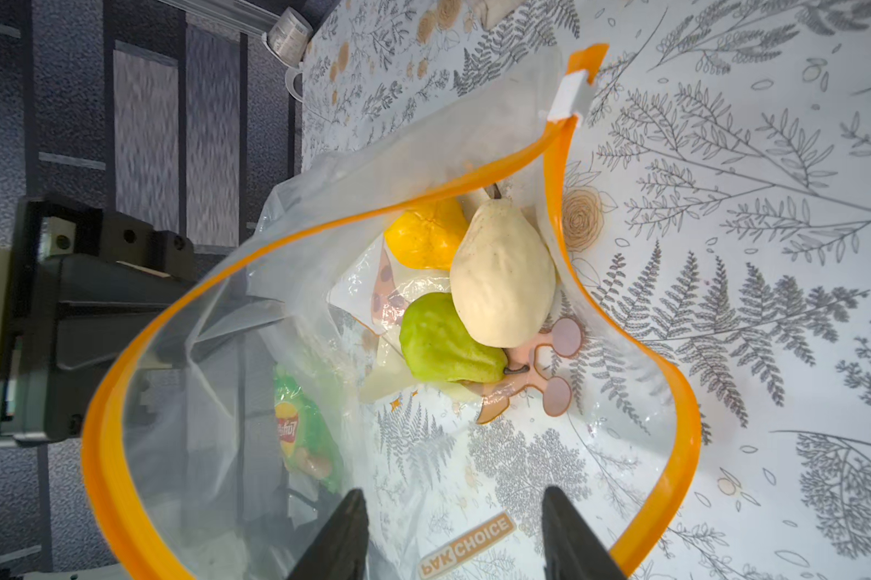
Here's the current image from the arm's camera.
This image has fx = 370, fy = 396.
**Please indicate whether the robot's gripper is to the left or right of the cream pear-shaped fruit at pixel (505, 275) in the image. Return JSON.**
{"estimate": "left"}

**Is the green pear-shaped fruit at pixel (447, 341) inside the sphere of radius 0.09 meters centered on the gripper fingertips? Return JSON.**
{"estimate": false}

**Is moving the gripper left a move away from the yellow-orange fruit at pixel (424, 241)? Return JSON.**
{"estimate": false}

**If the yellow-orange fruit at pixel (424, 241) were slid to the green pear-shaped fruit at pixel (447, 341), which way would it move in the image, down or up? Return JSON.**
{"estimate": "down"}

